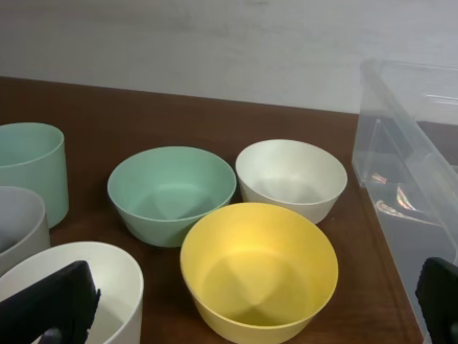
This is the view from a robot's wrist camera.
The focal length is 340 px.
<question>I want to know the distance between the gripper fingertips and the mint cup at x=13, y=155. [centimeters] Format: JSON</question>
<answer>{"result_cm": 32.1}</answer>
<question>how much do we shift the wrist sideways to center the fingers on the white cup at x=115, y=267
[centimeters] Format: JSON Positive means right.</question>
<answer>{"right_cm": -8.8}</answer>
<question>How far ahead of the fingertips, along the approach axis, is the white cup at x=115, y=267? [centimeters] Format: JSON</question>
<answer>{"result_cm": 8.4}</answer>
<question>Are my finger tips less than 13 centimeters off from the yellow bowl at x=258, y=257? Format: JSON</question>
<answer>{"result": false}</answer>
